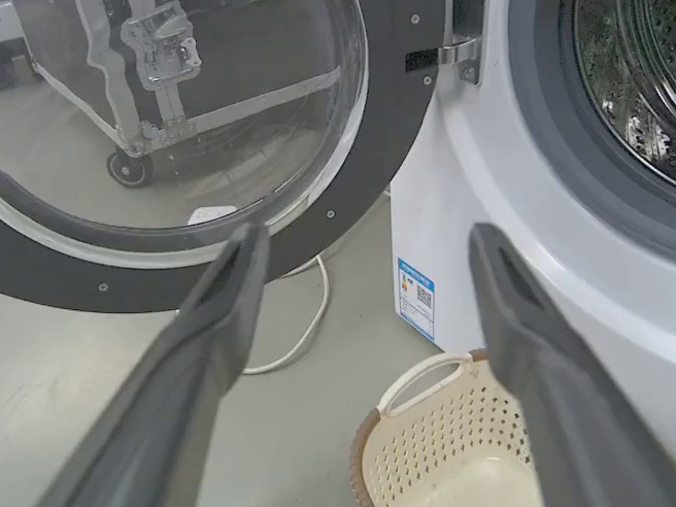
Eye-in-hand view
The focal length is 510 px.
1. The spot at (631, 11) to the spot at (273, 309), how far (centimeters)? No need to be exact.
69
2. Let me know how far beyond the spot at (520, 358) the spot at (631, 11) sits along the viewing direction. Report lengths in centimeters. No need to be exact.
56
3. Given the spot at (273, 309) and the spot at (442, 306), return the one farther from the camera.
spot at (273, 309)
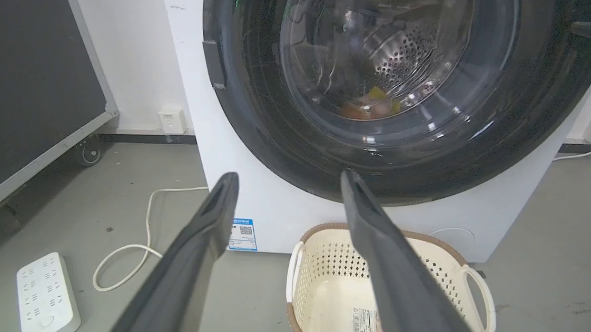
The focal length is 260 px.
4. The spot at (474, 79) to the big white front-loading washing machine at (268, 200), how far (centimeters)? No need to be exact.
41
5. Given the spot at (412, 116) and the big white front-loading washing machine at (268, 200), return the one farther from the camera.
big white front-loading washing machine at (268, 200)
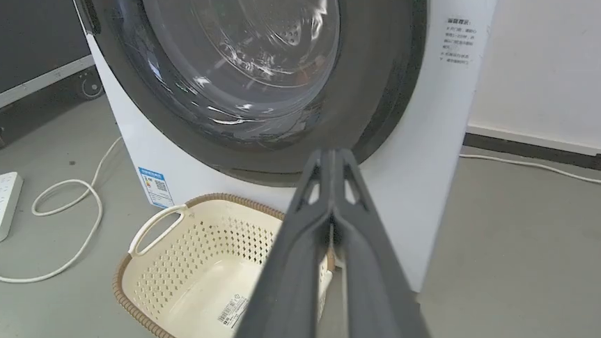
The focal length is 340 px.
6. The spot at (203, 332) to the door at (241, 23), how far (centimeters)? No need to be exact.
51
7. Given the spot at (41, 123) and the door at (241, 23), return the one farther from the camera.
spot at (41, 123)
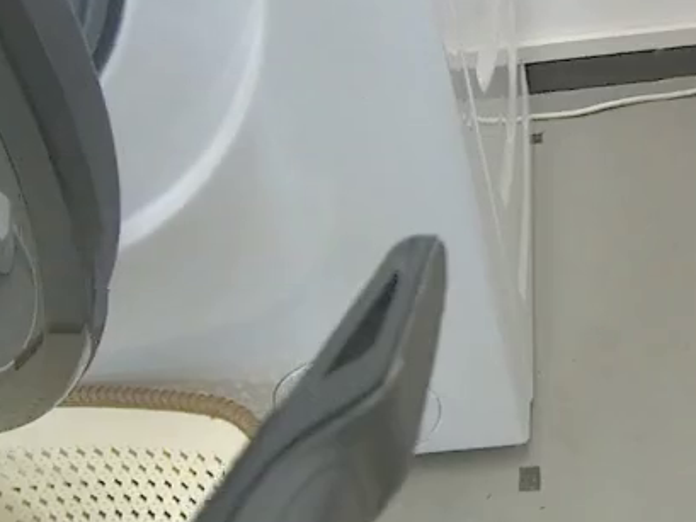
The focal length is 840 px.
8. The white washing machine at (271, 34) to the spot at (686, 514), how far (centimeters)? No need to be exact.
43
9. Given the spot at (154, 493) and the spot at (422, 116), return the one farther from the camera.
spot at (154, 493)
